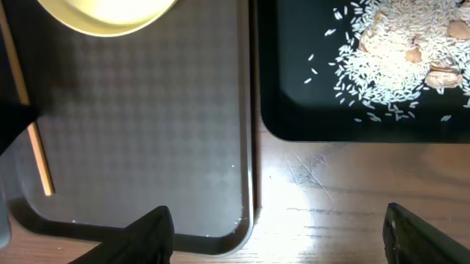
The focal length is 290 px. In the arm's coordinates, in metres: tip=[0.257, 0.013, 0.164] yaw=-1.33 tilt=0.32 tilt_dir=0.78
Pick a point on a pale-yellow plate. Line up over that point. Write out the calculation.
Pale-yellow plate: at (107, 1)
Spot straight below the gripper: (303, 141)
Gap right in the picture ~ -0.192 m
Gap up in the picture ~ 0.125 m
Picture right, in the arm's axes = (cos(yaw), sin(yaw)) = (cos(-1.33), sin(-1.33)) = (0.238, -0.971)
Picture up, in the arm's axes = (-sin(yaw), cos(yaw)) = (0.971, 0.238)
Move = gap right * picture right + gap up * picture up = -0.192 * (0.238, -0.971) + 0.125 * (0.971, 0.238) = (0.076, 0.216) m
Target = tip + move = (0.257, 0.013) + (0.076, 0.216) = (0.333, 0.229) m
Distance to move = sqrt(0.076**2 + 0.216**2) = 0.229 m
Lined up before the move (within 0.02 m)? 0.229 >= 0.02, so no
